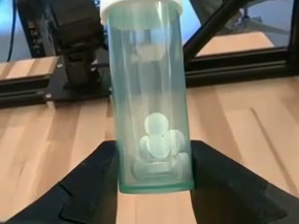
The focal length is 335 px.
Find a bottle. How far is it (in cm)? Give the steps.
Pixel: (149, 96)
Edges: (111, 86), (184, 82)
Size in pixels = sqrt((184 - 111)^2 + (86 - 82)^2) = 73 px
True size: about 2.3 cm
Depth = focal length * true size / size in pixels = 335 * 2.3 / 73 = 10.6 cm
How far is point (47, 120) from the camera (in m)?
0.54
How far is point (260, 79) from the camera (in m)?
0.55
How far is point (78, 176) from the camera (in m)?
0.08
